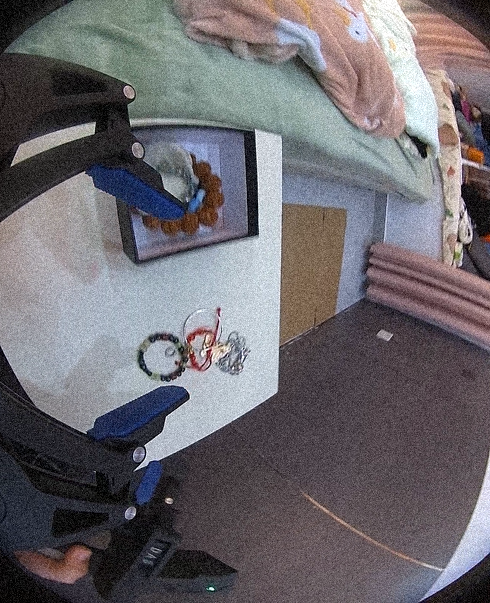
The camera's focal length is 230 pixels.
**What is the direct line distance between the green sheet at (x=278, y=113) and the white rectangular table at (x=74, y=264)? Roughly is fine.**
31 centimeters

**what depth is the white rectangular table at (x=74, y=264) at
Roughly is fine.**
17 centimeters

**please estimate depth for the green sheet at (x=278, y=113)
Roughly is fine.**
24 centimeters

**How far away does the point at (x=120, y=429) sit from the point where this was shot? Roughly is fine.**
6 centimeters

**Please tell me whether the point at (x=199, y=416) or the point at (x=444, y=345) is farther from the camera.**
the point at (x=444, y=345)

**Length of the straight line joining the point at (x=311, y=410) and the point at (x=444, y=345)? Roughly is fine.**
105 centimeters

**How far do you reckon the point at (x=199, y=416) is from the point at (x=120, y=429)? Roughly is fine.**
30 centimeters

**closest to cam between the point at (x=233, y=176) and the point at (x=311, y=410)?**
the point at (x=233, y=176)

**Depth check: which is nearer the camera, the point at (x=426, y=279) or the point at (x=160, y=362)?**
the point at (x=160, y=362)

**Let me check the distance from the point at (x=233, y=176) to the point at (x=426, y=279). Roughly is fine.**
150 centimeters

